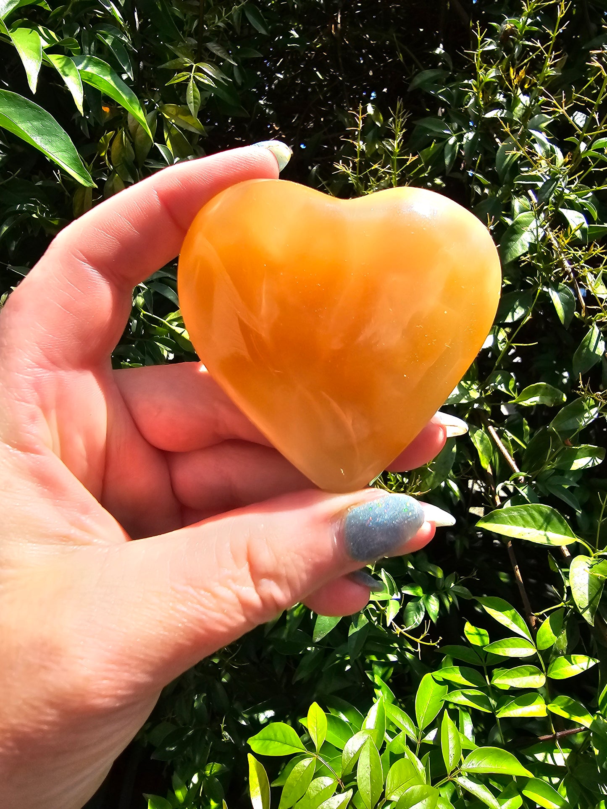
[request] the depth at the honey calcite heart at pixel column 336, row 315?
[reply] 217 mm
[request] Camera distance of point column 156, row 401?
[reply] 265 mm
[request] I'm wondering how far point column 277, row 630 is from the honey calcite heart at pixel column 336, row 315.
[reply] 126 mm
[request] What depth does the camera see point column 277, row 630 at?
[reply] 291 mm
[request] Estimate how far from the lens point column 42, row 299 is.
[reply] 229 mm
